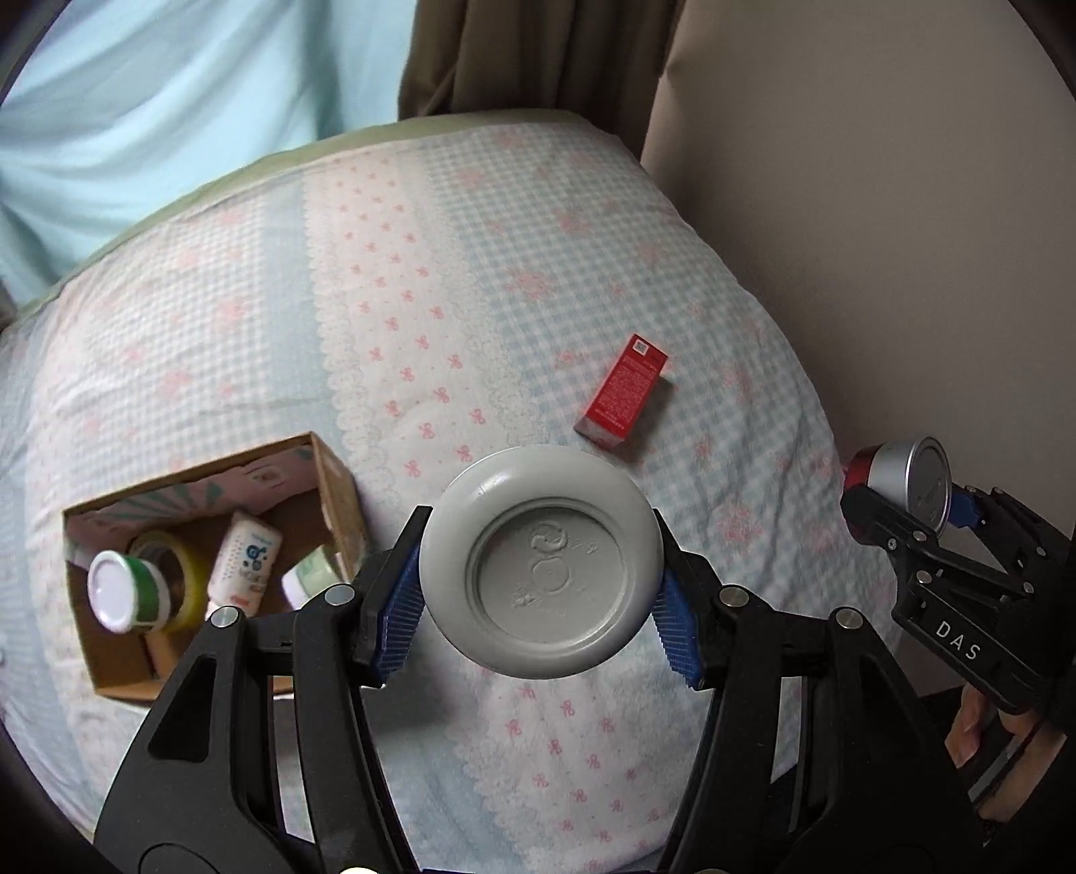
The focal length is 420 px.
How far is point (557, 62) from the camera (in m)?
0.56
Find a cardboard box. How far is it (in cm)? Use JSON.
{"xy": [337, 491], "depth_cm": 25.9}
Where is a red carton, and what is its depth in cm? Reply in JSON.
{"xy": [623, 390], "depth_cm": 36.0}
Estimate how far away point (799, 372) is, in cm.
45.3
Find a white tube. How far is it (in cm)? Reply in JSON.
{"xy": [243, 562], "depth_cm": 25.1}
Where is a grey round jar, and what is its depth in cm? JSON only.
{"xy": [542, 562], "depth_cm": 7.9}
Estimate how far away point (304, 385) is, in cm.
35.8
